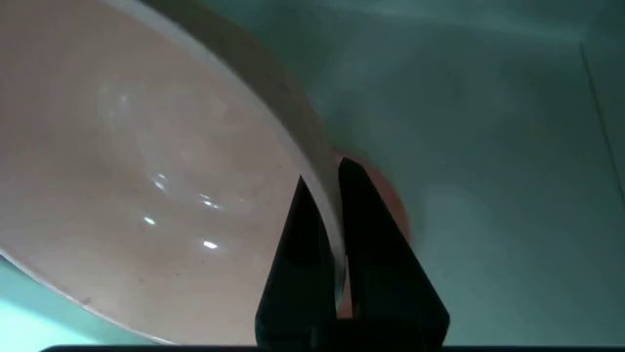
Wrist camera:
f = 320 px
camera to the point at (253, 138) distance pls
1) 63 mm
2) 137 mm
2
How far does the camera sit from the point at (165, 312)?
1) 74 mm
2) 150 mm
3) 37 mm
2
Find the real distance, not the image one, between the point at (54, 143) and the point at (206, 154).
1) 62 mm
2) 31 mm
1
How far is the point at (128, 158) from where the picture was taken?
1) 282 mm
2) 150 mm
2
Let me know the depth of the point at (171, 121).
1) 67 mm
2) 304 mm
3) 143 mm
3
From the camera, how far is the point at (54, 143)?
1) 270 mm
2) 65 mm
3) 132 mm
3
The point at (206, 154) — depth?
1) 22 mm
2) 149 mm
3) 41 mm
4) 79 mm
2
